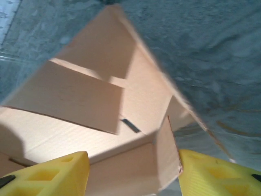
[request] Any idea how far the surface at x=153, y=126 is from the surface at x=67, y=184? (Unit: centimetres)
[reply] 9.4 cm.
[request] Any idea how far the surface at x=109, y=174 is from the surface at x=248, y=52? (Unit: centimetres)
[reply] 15.0 cm.
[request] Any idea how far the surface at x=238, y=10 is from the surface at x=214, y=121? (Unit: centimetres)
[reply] 8.6 cm.
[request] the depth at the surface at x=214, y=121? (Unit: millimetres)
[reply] 125 mm.
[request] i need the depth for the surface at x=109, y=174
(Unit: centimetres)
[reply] 14.7 cm.
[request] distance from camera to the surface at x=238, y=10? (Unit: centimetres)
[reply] 11.7 cm.
